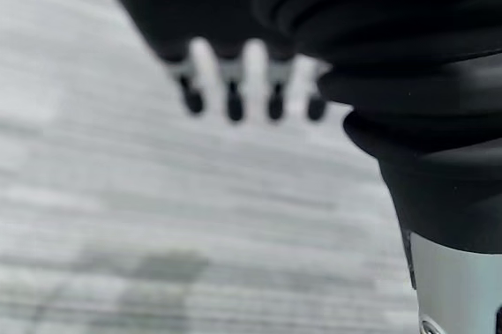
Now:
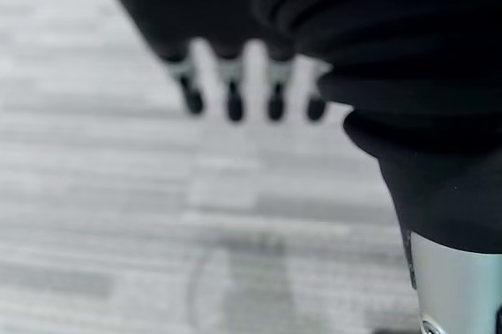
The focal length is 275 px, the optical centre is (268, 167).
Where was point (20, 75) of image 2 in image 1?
out of view
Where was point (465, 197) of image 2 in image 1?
on the gripper
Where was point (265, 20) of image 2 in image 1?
on the gripper
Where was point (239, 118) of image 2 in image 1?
on the gripper
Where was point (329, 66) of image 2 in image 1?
on the gripper
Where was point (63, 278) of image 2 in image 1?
out of view
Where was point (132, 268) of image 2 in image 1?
out of view
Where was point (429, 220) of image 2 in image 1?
on the gripper
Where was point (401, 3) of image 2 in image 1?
on the gripper
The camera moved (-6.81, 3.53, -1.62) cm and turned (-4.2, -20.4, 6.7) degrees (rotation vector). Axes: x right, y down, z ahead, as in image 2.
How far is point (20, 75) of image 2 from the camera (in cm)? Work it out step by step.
In image 1: out of view, so can't triangulate
Depth by eye ≈ 63.2 cm
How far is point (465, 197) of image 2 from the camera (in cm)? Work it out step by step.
In image 1: it moves with the camera, so can't triangulate
Depth by eye ≈ 8.1 cm
